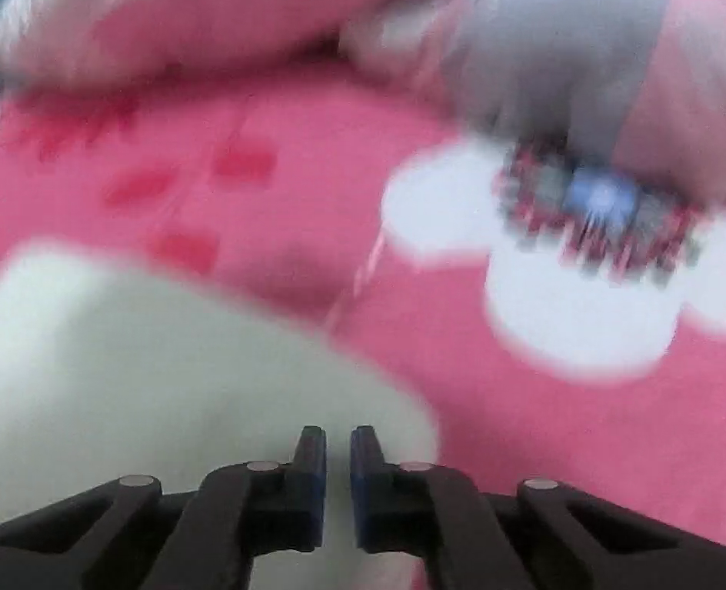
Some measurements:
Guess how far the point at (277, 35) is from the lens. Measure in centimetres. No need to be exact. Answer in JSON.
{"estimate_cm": 36}

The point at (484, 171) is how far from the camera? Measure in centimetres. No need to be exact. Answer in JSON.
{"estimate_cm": 32}

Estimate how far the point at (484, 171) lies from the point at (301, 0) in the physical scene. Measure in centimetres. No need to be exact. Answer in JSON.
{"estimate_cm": 16}

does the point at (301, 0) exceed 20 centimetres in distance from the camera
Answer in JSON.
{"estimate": true}

